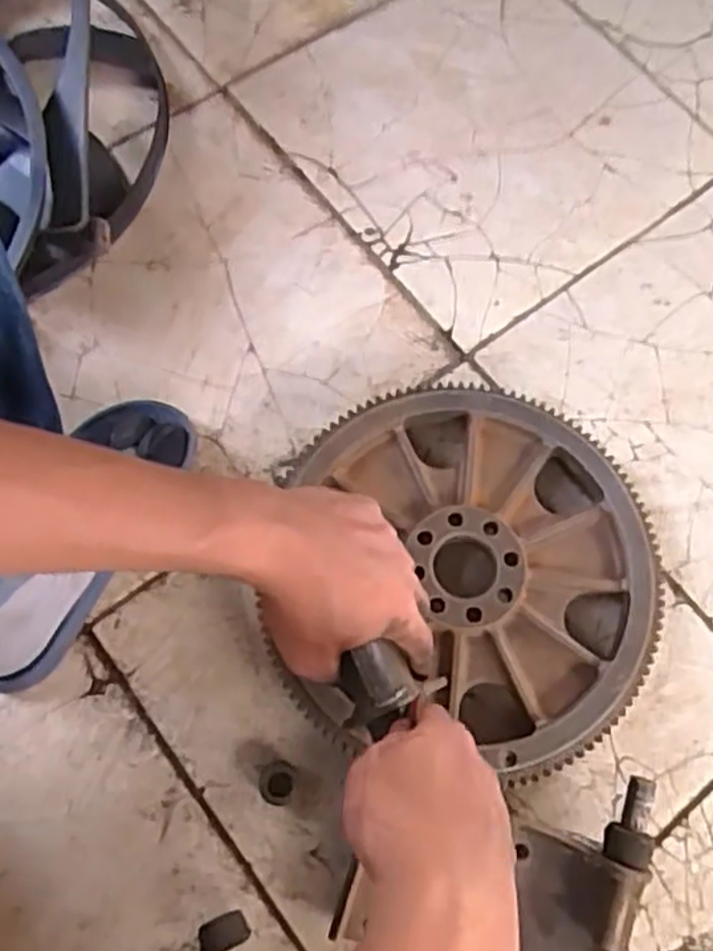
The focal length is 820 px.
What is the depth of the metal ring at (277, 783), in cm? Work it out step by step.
Edges: (278, 760), (278, 806)
True size: about 3.5 cm
Size in pixels = 806 - 760 = 46 px
Depth = focal length * true size / size in pixels = 820 * 3.5 / 46 = 62.4 cm
